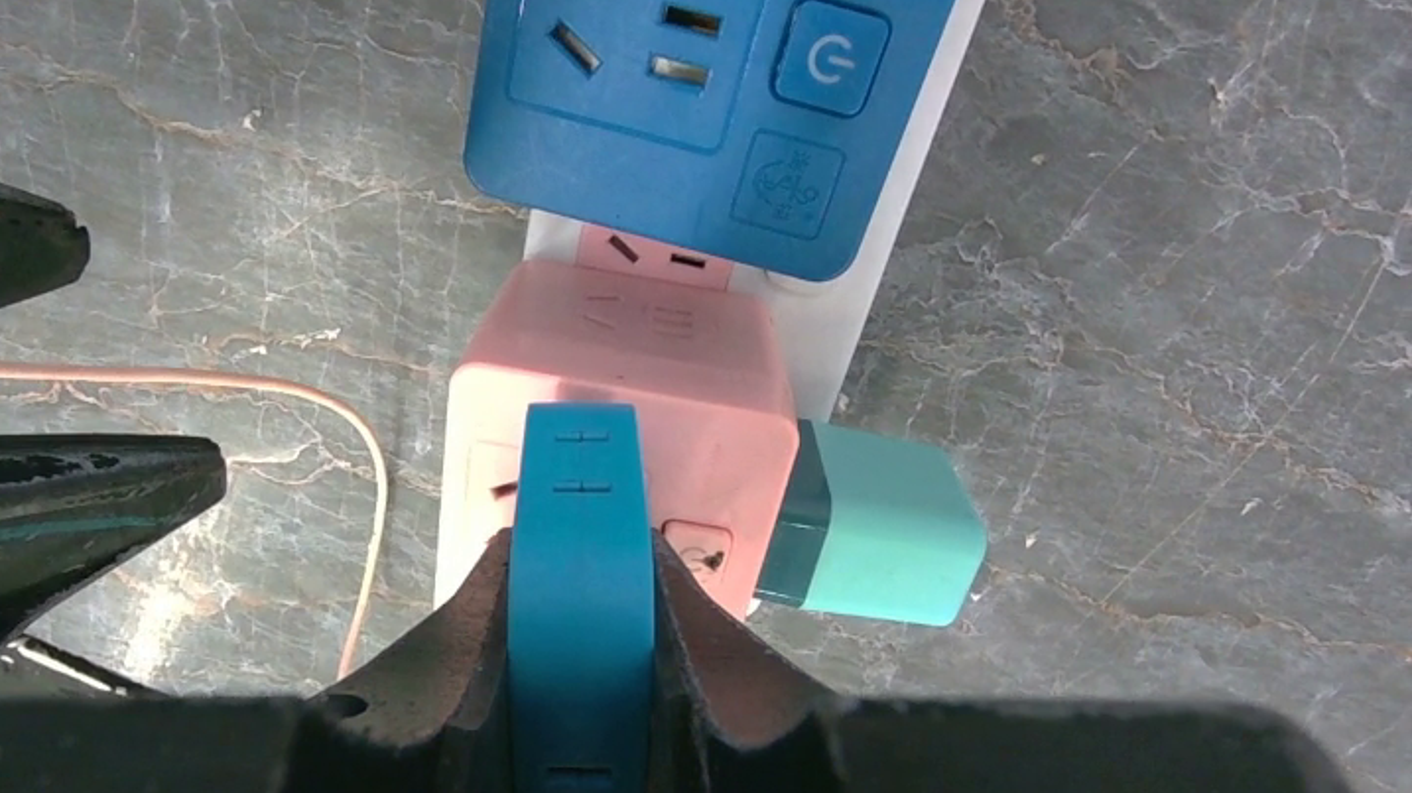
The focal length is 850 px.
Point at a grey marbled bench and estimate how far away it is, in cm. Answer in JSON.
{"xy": [1141, 270], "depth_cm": 20.7}
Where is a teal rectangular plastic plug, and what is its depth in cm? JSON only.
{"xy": [579, 624], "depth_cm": 9.4}
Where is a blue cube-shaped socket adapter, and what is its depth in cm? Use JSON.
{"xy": [707, 93], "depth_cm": 11.4}
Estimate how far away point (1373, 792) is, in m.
0.284
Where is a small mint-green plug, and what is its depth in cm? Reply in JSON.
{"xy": [875, 526], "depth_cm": 16.2}
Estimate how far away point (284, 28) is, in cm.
19.8
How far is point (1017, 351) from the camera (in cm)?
22.0
